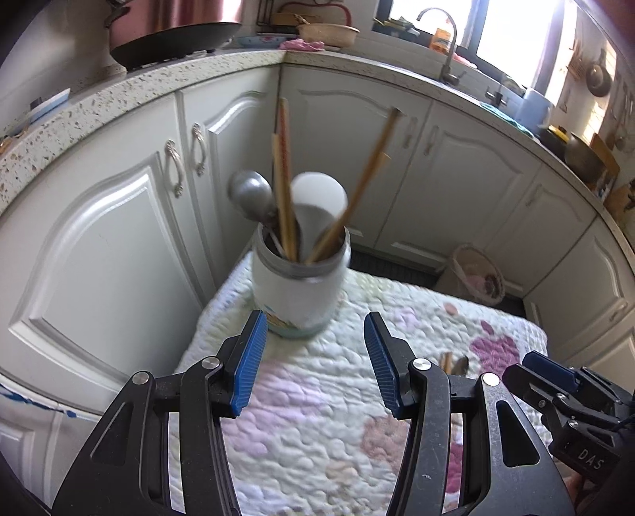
- z offset pixel (195, 126) from the holder near (300, 293) (m): 0.134
- pixel (412, 344) distance from viewpoint (m): 0.287
- pixel (463, 91) distance to camera (m): 0.753
- measured depth of pixel (501, 206) (m): 0.688
- pixel (419, 380) depth (from camera) (m): 0.067
- pixel (405, 313) depth value (m): 0.315
- Distance (pixel (405, 313), the holder near (300, 293)) (m): 0.176
